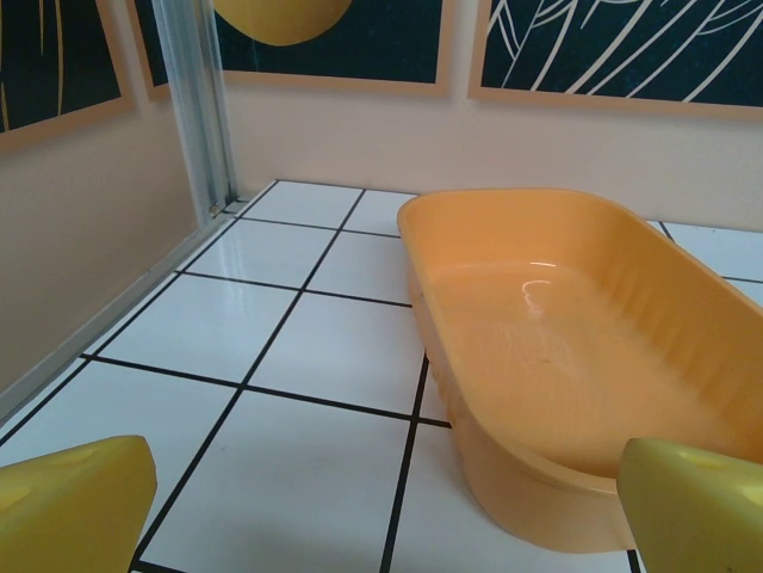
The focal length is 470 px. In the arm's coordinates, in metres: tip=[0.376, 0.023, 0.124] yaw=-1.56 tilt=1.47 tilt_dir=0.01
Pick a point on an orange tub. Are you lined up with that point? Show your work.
Orange tub: pixel (574, 358)
Where the gripper would land if lowered straight down: below the picture
Offset right in the picture ≈ 0.121 m
Offset up in the picture ≈ 0.162 m
Picture right, in the arm's axes = (cos(yaw), sin(yaw)) = (cos(-1.56), sin(-1.56)) = (0.011, -1.000)
Picture up, in the arm's axes = (-sin(yaw), cos(yaw)) = (1.000, 0.011)
Move = offset right × picture right + offset up × picture up = 0.121 × (0.011, -1.000) + 0.162 × (1.000, 0.011) = (0.163, -0.119) m
Goal = tip + move = (0.376, 0.023) + (0.163, -0.119) = (0.539, -0.096) m
Distance to move = √(0.163² + (-0.119)²) = 0.202 m
Lined up (within 0.02 m)? 0.202 ≥ 0.02, so no
